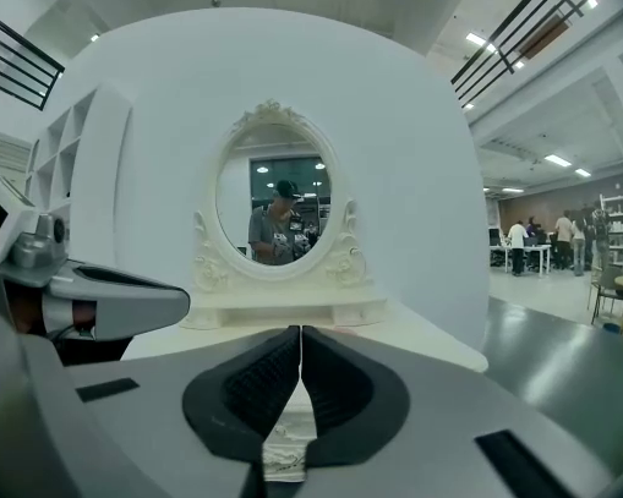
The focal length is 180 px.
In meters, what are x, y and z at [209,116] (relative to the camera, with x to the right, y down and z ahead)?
(-0.499, -0.653, 0.708)

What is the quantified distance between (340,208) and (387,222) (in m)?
0.221

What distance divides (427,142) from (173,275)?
4.665 feet

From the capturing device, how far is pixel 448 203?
78.0cm

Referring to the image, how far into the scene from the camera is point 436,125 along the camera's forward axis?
76.8 cm

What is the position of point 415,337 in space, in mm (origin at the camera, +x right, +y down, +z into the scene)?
(299, 255, 473)

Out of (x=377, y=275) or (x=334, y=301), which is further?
(x=377, y=275)

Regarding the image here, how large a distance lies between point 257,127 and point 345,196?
0.514 meters

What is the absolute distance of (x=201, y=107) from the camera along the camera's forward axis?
0.702 metres

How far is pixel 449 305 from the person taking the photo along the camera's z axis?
78.8 cm

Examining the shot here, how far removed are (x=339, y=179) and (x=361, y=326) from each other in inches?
22.09

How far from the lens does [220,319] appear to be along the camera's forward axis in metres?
0.584

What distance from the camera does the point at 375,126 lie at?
0.751 meters

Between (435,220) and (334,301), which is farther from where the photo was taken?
(435,220)

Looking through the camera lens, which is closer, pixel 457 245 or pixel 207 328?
pixel 207 328

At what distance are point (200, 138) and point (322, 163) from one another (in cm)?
61.1

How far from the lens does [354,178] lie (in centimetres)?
75.7

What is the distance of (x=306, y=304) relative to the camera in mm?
592

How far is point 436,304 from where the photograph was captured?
2.571ft

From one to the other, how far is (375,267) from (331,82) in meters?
0.930

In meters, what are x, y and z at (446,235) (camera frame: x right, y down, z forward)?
(0.644, -0.056, 0.781)
